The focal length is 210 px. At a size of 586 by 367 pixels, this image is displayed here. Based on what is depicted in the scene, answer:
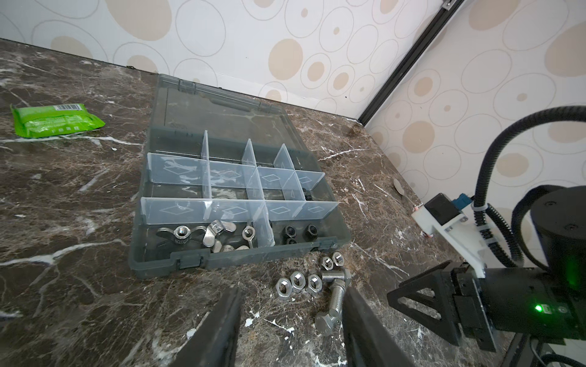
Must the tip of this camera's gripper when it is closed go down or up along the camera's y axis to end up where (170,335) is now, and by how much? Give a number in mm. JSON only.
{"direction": "down", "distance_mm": 97}

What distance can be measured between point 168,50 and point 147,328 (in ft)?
1.67

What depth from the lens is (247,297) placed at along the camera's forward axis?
0.27 meters

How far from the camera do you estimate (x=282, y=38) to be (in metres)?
0.54

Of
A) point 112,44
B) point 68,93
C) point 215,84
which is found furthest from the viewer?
point 215,84

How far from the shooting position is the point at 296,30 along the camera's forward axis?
53.9cm

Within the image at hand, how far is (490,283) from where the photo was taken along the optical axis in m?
0.21

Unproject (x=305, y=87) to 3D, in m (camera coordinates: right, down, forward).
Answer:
(0.047, -0.293, 0.677)

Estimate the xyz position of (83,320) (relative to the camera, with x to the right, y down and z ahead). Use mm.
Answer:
(-195, 121, 192)

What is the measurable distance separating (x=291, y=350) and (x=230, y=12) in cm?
60.1

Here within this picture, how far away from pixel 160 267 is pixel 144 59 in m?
0.46

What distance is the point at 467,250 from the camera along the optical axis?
223 millimetres

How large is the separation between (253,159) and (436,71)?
2.307 feet

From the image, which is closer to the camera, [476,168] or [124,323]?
[124,323]

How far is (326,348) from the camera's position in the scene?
0.27 meters

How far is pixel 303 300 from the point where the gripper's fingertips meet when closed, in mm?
230

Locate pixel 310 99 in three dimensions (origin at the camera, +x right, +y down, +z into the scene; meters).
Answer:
(0.068, -0.271, 0.720)

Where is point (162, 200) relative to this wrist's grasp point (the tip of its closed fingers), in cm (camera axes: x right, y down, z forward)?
(-14.5, -3.2, 13.9)

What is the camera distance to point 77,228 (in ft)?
0.76

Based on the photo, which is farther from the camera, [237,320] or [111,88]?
[111,88]

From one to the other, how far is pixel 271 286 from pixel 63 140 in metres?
0.34

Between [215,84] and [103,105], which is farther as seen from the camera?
[215,84]

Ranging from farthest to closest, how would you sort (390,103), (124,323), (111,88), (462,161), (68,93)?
1. (390,103)
2. (462,161)
3. (111,88)
4. (68,93)
5. (124,323)

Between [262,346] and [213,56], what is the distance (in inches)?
22.30

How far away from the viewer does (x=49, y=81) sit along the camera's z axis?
326 millimetres

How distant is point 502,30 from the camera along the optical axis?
0.55 meters

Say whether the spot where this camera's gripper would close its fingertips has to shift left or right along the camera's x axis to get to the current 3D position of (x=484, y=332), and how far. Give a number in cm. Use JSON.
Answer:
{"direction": "right", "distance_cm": 18.5}
